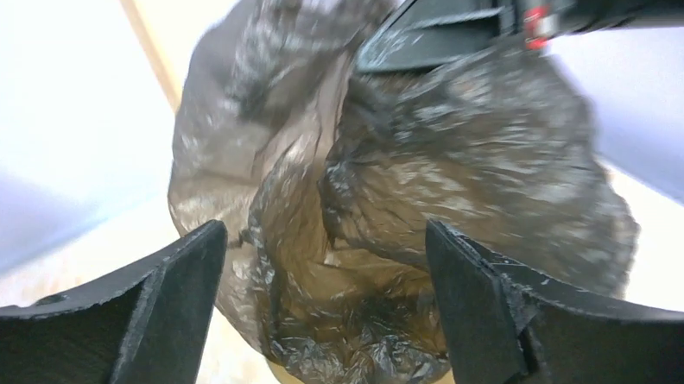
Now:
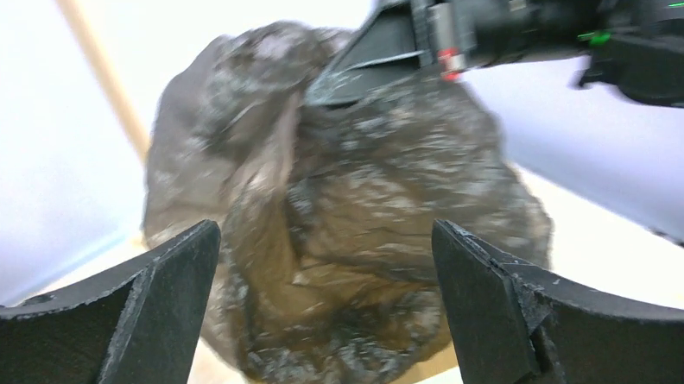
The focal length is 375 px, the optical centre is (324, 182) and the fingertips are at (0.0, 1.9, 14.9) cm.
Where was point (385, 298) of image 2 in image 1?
[424, 291]
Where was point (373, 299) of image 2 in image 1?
[410, 290]
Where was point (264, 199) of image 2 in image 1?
[300, 174]
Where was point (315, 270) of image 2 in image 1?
[348, 252]
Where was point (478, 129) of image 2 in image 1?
[569, 119]
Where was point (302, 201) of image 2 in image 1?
[341, 183]
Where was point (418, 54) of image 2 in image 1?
[498, 13]
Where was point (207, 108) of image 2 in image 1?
[242, 67]
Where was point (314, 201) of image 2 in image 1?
[355, 187]
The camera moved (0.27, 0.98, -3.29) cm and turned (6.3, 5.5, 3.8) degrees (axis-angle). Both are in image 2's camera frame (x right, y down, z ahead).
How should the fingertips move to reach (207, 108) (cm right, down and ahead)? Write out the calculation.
Same point in image 1: (242, 67)
Lens distortion: small
With the camera's turn undone = (242, 67) rotated by (-6.3, -5.5, -3.8) degrees = (200, 115)
Parallax in x = 200 - 207 = -7 px, too small to triangulate
Estimated depth ≈ 23.2 cm
Right of the camera = (x - centre x) * depth / focal length = (207 - 324) * 23.2 / 375 = -7.2 cm
Down from the camera = (y - centre y) * depth / focal length = (108 - 182) * 23.2 / 375 = -4.6 cm
From the fingertips = (right, down, depth) - fingertips = (-7.2, -4.6, 23.2) - (0.0, 1.9, 14.9) = (-7.2, -6.5, 8.3) cm
Between the fingers? no
